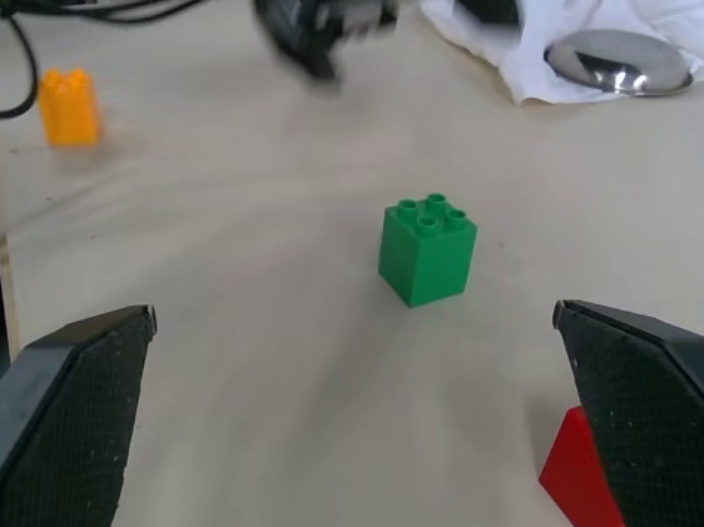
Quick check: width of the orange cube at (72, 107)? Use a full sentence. The estimated width of the orange cube at (72, 107) is 3.7 cm.
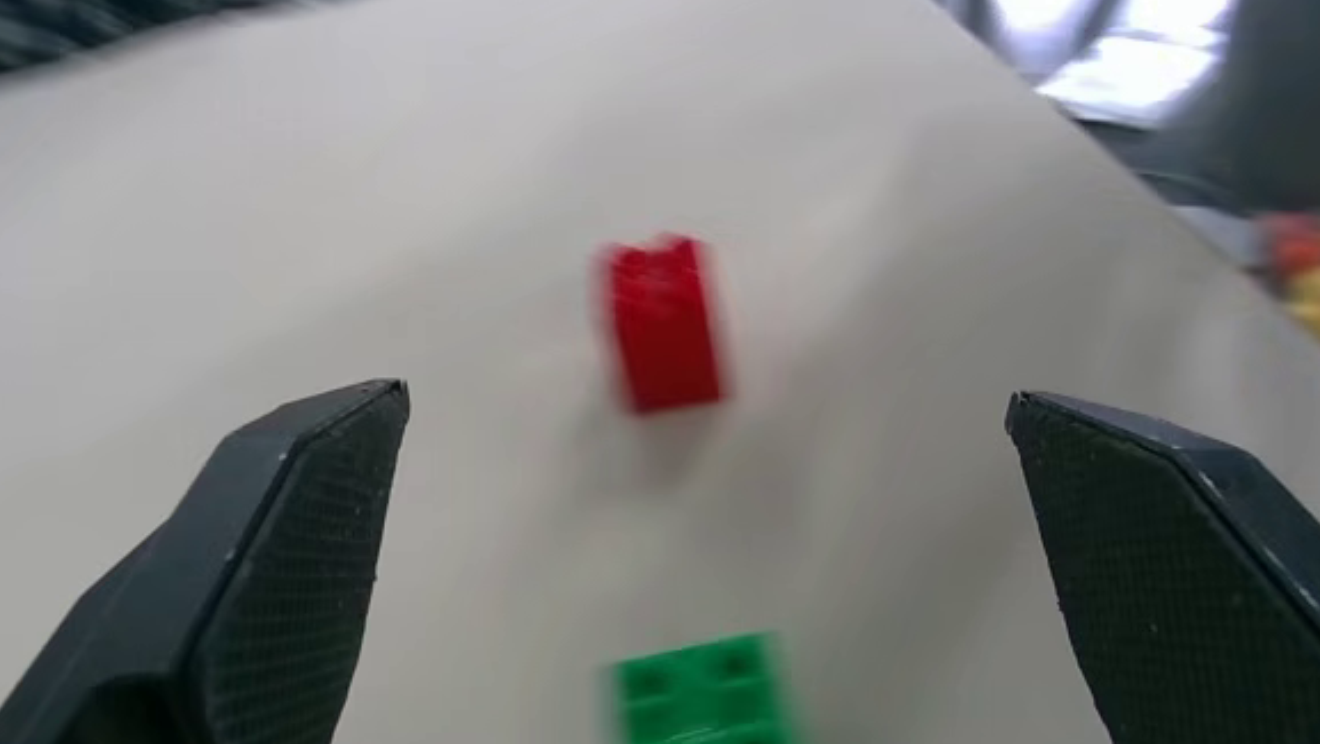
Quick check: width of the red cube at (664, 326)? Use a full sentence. The estimated width of the red cube at (664, 326) is 2.9 cm.
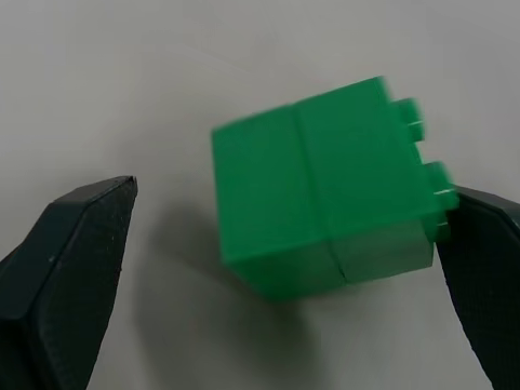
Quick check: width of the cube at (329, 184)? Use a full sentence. The estimated width of the cube at (329, 184) is 4.4 cm.
